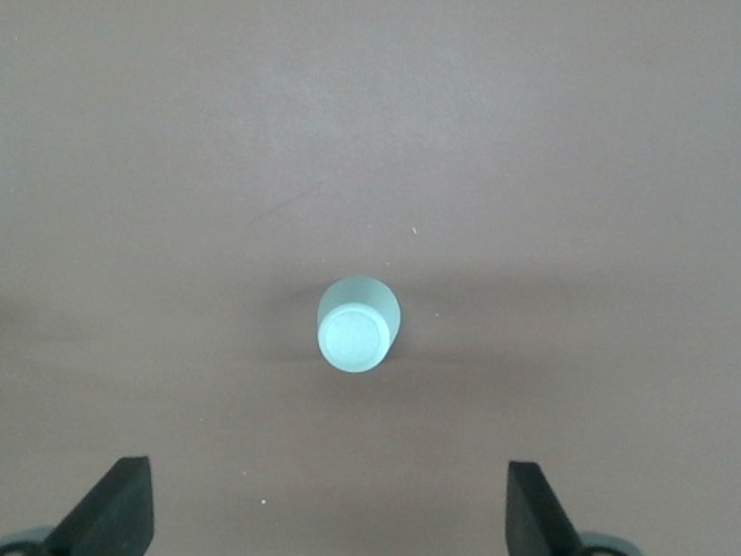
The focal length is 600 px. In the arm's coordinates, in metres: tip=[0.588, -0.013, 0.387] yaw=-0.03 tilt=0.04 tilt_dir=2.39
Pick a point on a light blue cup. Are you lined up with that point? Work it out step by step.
Light blue cup: at (360, 307)
Spot straight below the gripper: (372, 289)
Gap right in the picture ≈ -0.009 m
Gap up in the picture ≈ -0.007 m
Picture right, in the arm's axes = (cos(yaw), sin(yaw)) = (cos(-0.03), sin(-0.03)) = (1.000, -0.030)
Picture up, in the arm's axes = (-sin(yaw), cos(yaw)) = (0.030, 1.000)
Move = gap right · picture right + gap up · picture up = -0.009 · (1.000, -0.030) + (-0.007) · (0.030, 1.000) = (-0.009, -0.007) m
Goal = tip + move = (0.588, -0.013) + (-0.009, -0.007) = (0.579, -0.020) m
Length of the move = √((-0.009)² + (-0.007)²) = 0.011 m
Lined up (within 0.02 m)? 0.011 < 0.02, so yes
